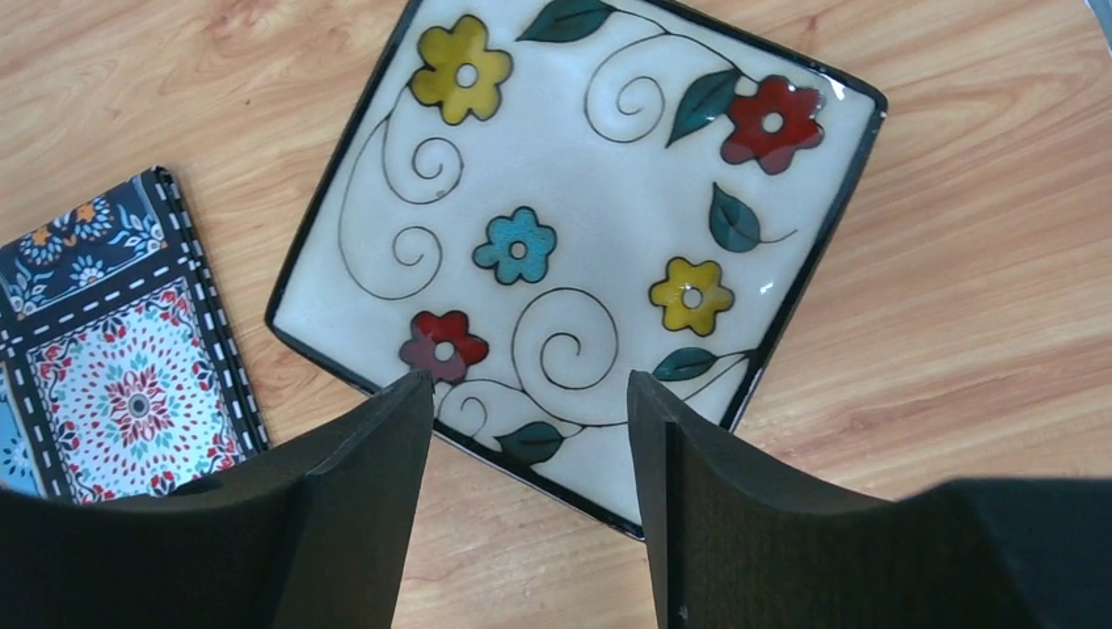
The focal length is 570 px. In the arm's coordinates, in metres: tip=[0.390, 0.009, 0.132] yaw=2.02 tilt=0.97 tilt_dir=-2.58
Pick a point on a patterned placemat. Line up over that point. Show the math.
Patterned placemat: at (129, 409)
Where the gripper would land: (575, 376)
Offset right in the picture: about -0.235 m
Offset up in the picture: about -0.019 m
Picture right, in the arm's axes = (cos(yaw), sin(yaw)) = (cos(2.02), sin(2.02)) = (-0.434, 0.901)
Picture up, in the arm's axes = (-sin(yaw), cos(yaw)) = (-0.901, -0.434)
Move = offset right * picture right + offset up * picture up = -0.235 * (-0.434, 0.901) + (-0.019) * (-0.901, -0.434) = (0.119, -0.203) m
Goal = tip + move = (0.390, 0.009) + (0.119, -0.203) = (0.509, -0.194) m
Length of the move = sqrt(0.119^2 + (-0.203)^2) = 0.235 m
Lined up to begin with (within 0.02 m)? 0.235 >= 0.02, so no
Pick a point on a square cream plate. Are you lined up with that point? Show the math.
Square cream plate: at (592, 176)
Where the gripper would land: (575, 376)
Offset right in the picture: about 0.008 m
Offset up in the picture: about 0.088 m
Picture right, in the arm's axes = (cos(yaw), sin(yaw)) = (cos(2.02), sin(2.02)) = (-0.434, 0.901)
Picture up, in the arm's axes = (-sin(yaw), cos(yaw)) = (-0.901, -0.434)
Move = offset right * picture right + offset up * picture up = 0.008 * (-0.434, 0.901) + 0.088 * (-0.901, -0.434) = (-0.083, -0.031) m
Goal = tip + move = (0.390, 0.009) + (-0.083, -0.031) = (0.307, -0.022) m
Length of the move = sqrt((-0.083)^2 + (-0.031)^2) = 0.089 m
Lined up (within 0.02 m)? 0.089 >= 0.02, so no
